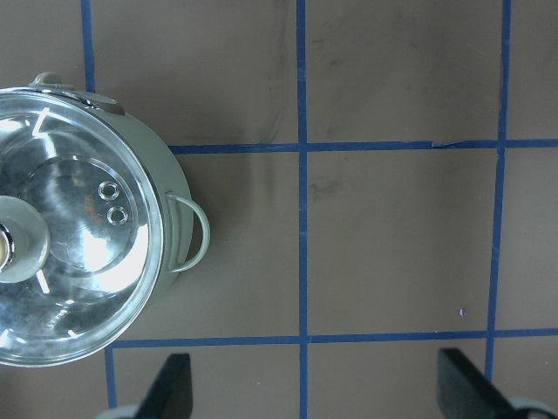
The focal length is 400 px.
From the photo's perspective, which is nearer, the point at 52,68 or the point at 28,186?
the point at 28,186

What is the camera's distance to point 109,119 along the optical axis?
35.9 centimetres

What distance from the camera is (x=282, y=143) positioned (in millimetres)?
476

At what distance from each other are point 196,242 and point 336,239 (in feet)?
0.56

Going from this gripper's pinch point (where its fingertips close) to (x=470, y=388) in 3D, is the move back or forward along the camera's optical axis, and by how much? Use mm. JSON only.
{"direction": "back", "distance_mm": 42}

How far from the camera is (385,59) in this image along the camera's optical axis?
46.6 cm

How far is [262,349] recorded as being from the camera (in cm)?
50.9

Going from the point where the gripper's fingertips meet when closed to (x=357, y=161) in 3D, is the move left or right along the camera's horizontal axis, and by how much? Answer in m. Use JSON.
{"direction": "right", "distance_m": 0.077}

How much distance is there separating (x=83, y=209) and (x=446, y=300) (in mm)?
440

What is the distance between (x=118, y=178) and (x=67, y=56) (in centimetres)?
16.1

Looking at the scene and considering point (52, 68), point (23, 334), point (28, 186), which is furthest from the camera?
point (52, 68)

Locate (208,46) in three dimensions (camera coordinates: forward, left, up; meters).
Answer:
(0.459, 0.086, 0.183)

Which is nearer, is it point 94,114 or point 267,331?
point 94,114

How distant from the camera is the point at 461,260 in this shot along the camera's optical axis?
0.50m

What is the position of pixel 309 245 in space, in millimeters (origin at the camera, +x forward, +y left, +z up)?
(493, -30, -48)

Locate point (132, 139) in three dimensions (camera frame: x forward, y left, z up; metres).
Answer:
(0.361, 0.136, 0.061)

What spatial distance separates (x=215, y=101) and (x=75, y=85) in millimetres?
162

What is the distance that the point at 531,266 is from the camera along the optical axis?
1.649ft

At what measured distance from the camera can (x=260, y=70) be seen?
464mm

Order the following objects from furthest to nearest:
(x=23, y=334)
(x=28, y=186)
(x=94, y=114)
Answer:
1. (x=28, y=186)
2. (x=23, y=334)
3. (x=94, y=114)

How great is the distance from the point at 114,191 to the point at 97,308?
123mm

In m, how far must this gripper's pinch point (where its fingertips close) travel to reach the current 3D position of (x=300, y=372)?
0.39

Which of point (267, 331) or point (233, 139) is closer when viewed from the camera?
point (233, 139)

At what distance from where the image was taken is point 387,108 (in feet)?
1.55

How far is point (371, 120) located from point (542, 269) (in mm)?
286

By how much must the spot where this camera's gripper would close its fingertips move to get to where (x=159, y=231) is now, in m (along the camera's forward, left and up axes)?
(0.194, 0.121, 0.038)

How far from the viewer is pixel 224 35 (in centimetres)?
45.8
